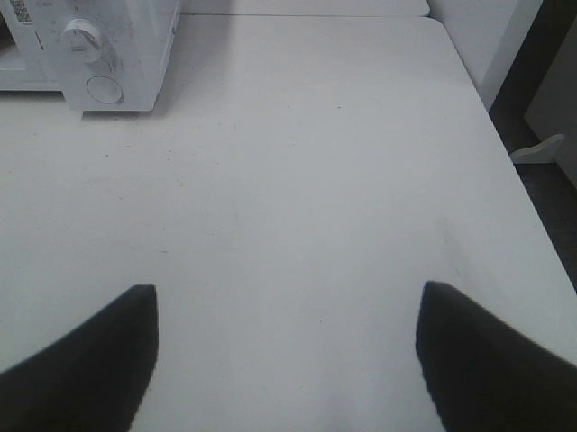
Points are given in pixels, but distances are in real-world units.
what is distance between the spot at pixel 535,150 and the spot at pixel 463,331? Close to 147.1 centimeters.
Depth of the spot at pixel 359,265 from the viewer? Depth: 40.5 centimeters.
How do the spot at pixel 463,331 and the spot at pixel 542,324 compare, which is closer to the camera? The closer one is the spot at pixel 463,331.
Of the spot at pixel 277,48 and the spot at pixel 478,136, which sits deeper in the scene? The spot at pixel 277,48 is deeper.
